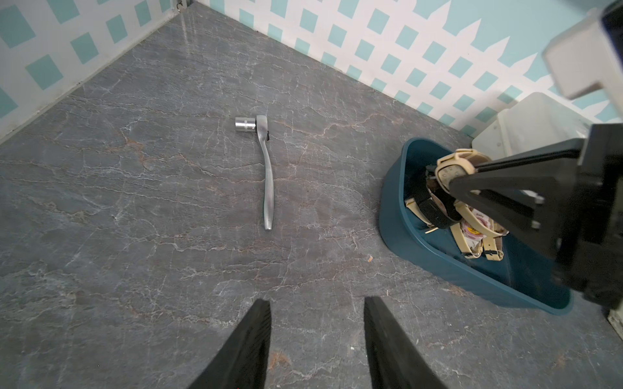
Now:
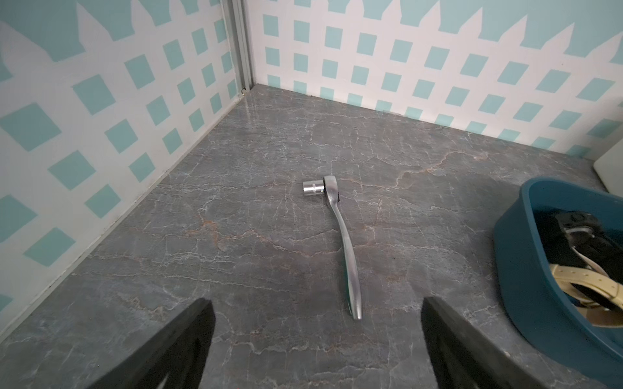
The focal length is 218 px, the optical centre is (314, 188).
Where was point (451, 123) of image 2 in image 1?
[383, 88]
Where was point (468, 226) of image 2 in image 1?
[371, 174]
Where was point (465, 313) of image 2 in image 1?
[351, 232]
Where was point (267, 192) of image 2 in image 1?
[199, 122]
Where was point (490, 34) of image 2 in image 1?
[422, 10]
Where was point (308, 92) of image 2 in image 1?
[254, 27]
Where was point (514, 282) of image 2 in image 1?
[385, 211]
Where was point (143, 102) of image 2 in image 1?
out of view
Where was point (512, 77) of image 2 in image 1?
[433, 57]
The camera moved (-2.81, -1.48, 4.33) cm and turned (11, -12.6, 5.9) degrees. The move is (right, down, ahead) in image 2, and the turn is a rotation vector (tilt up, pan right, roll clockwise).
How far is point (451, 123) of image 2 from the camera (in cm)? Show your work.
Same point in image 1: (383, 88)
Lens distortion: small, but non-square pixels can throw off triangulation
Depth by eye ≈ 43.3 cm
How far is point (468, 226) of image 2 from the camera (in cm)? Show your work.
Same point in image 1: (371, 174)
Lens distortion: small
Without the rotation = (371, 174) rotated by (-11, 12.6, -5.9) degrees = (427, 208)
Parallax in x = 427 - 468 = -41 px
Pixels from centre = 427 - 314 = 113 px
Depth = (focal length × move right - pixels from centre × move ahead) / parallax = (218 × (-2.81) - 113 × 4.33) / (-41) = (-612.58 - 489.29) / (-41) = -1101.87 / (-41) = 26.9 cm
